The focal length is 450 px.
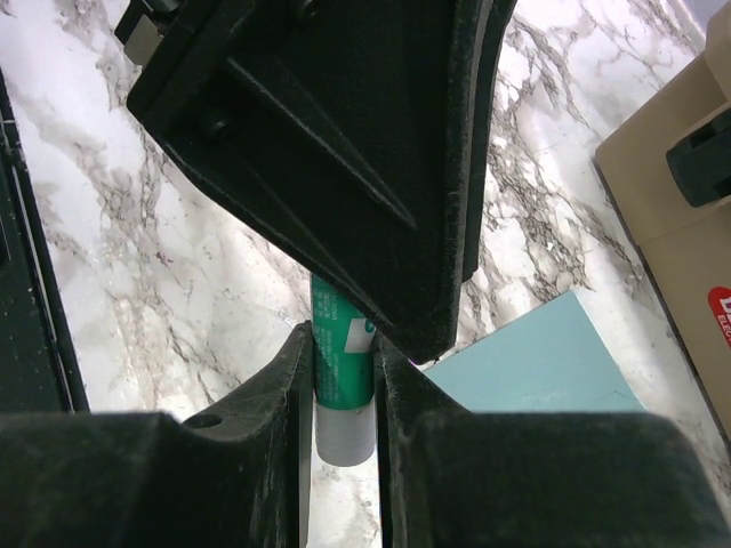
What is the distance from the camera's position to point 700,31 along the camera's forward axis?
53.5 centimetres

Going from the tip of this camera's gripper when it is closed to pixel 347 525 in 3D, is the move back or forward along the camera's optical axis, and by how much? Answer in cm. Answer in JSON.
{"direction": "forward", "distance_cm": 17.4}

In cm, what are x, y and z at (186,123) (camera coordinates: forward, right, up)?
(8.9, -3.7, 3.1)

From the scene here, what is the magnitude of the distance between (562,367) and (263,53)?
37.4cm

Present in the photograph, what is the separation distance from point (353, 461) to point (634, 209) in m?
0.387

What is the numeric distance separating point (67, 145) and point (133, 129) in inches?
2.01

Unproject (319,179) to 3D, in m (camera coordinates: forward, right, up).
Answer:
(0.095, -0.011, 0.021)

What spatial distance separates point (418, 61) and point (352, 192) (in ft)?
0.092

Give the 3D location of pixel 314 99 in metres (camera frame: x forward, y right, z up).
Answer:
(0.087, -0.011, 0.035)

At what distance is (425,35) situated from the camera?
0.078 meters

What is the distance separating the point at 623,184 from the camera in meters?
0.414

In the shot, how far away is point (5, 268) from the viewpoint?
1.070ft

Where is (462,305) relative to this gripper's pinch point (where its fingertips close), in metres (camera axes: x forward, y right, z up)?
(0.235, 0.085, -0.005)

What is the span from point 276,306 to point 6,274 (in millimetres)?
198

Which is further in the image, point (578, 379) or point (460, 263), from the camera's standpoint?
point (578, 379)

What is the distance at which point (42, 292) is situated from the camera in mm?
327

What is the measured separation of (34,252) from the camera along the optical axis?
1.095 ft

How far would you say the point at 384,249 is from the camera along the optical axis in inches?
3.83

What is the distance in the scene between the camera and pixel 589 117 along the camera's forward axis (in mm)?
466

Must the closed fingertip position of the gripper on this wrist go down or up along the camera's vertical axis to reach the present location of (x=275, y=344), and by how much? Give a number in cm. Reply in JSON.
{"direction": "down", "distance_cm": 3.3}

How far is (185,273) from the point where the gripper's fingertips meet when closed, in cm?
24.4

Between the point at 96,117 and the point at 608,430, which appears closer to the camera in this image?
the point at 608,430

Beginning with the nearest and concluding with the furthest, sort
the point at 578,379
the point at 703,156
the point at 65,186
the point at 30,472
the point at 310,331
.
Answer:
the point at 30,472
the point at 310,331
the point at 703,156
the point at 65,186
the point at 578,379

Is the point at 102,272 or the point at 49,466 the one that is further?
the point at 102,272

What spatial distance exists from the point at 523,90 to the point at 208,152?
446mm

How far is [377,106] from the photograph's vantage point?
8.5 cm

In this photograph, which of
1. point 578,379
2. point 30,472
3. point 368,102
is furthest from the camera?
point 578,379
